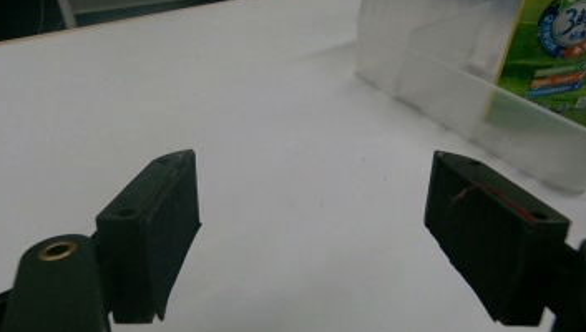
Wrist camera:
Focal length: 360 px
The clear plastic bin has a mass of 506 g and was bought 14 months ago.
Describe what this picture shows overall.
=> Two dark gripper jaws reach in from the left and right over a mostly bare white table. At the upper right is a clear plastic bin with something green and colorfully printed in or behind it. A dark area is visible past the table's edge at the upper left.
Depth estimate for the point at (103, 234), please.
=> 0.064 m, roughly.
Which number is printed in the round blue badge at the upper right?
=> 3
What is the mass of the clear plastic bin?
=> 506 g
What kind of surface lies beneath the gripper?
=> A plain white tabletop
